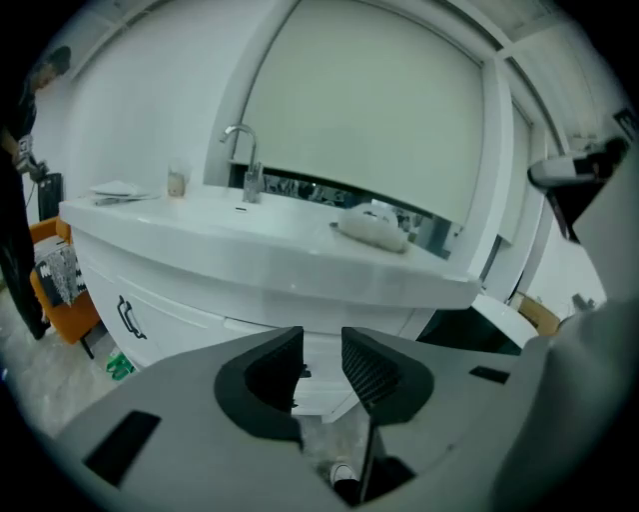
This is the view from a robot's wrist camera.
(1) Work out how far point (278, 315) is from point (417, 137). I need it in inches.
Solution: 40.8 in
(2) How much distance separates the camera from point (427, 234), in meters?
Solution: 1.185 m
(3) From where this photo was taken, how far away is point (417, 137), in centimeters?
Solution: 62.3 cm
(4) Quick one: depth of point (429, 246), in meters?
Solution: 1.172 m
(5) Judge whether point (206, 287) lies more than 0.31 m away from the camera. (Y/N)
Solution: N
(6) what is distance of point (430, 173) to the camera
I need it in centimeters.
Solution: 70.0 cm
